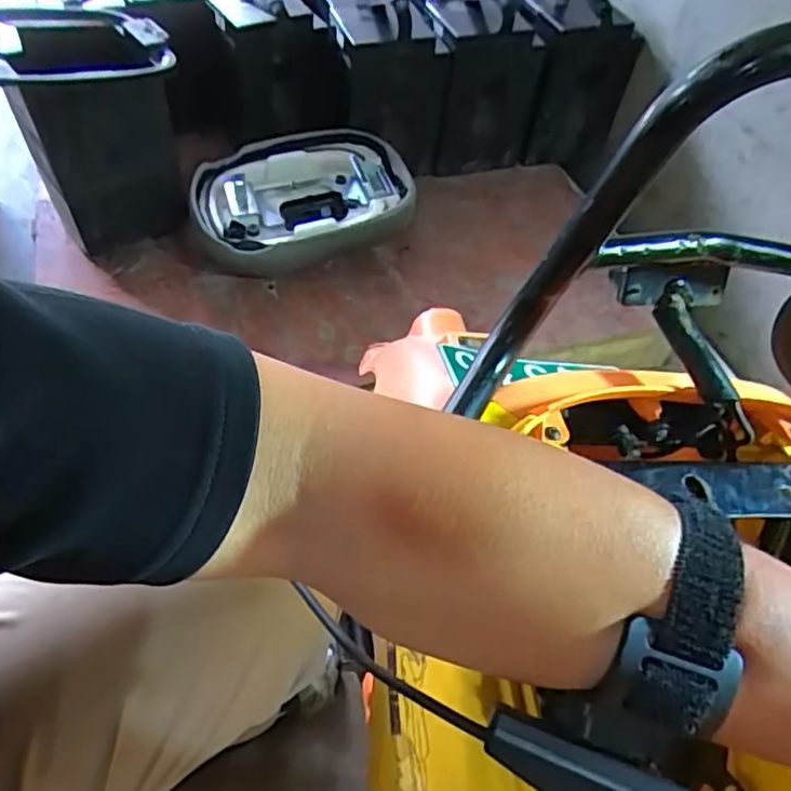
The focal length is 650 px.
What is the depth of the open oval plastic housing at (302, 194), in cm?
107.6
